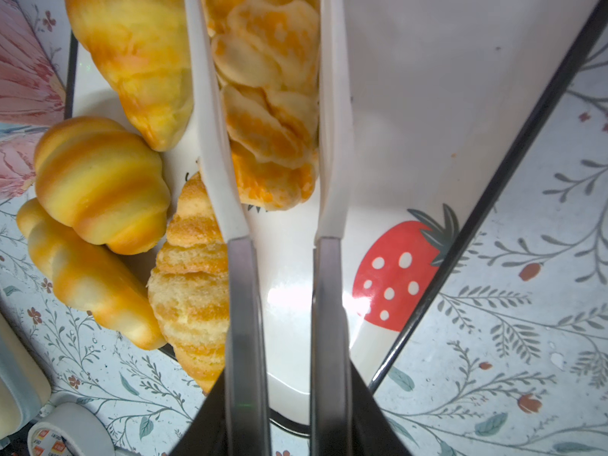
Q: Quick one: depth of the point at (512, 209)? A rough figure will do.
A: 6 inches
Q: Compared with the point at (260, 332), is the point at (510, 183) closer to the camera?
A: nope
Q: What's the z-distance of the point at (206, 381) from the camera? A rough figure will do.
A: 7 inches
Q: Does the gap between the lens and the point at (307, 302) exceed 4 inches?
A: yep
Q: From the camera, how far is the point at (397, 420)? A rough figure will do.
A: 7 inches
